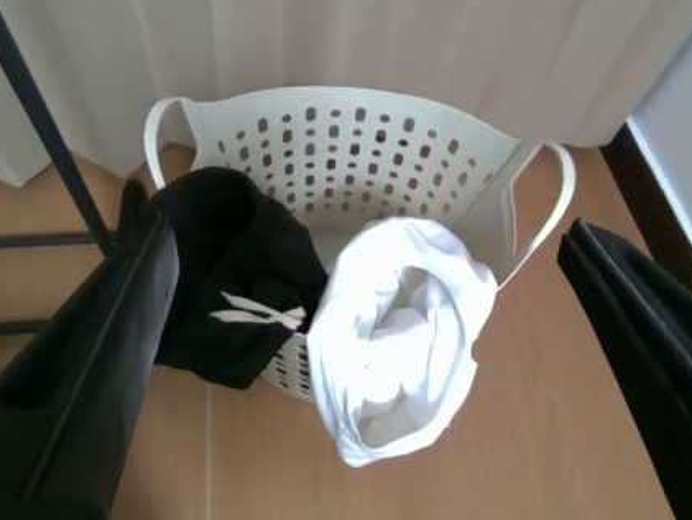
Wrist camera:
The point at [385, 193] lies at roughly 86.8 centimetres from the camera.
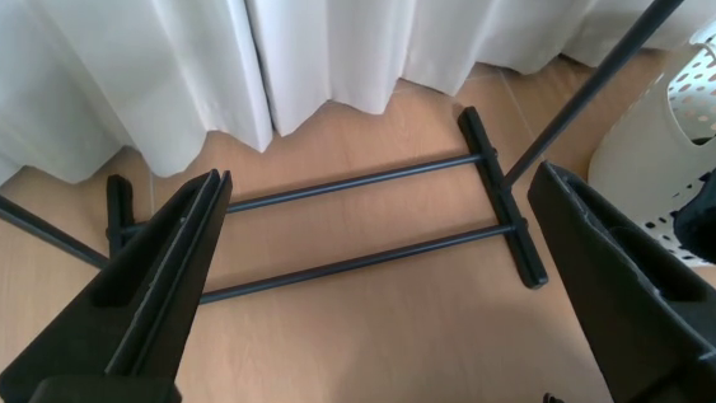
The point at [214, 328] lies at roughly 73.3 centimetres from the camera.
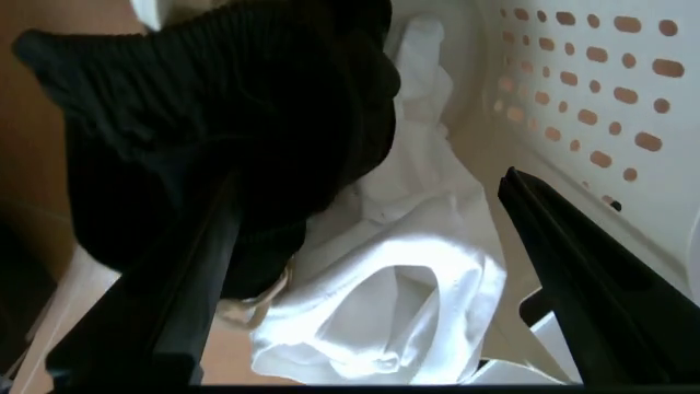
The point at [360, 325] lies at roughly 32.7 centimetres from the camera.
